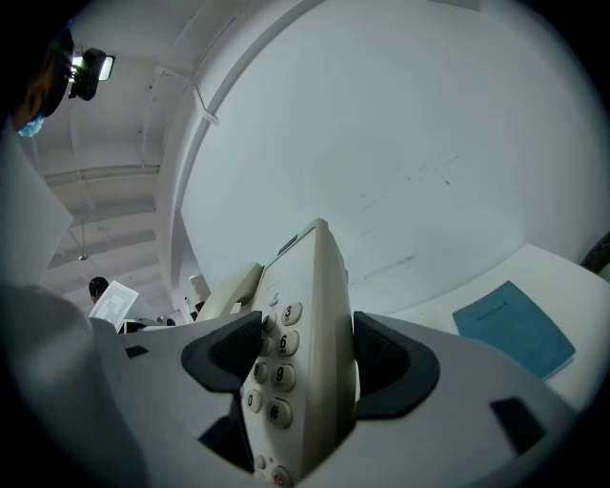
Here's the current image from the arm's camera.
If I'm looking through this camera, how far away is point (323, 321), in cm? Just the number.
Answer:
7.0
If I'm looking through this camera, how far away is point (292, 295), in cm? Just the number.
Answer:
9.7
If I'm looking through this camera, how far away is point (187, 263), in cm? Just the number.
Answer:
225.6
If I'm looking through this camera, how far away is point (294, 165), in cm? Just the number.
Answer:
45.2
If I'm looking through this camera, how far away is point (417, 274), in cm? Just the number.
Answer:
32.4
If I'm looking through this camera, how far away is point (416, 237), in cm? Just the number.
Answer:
31.3
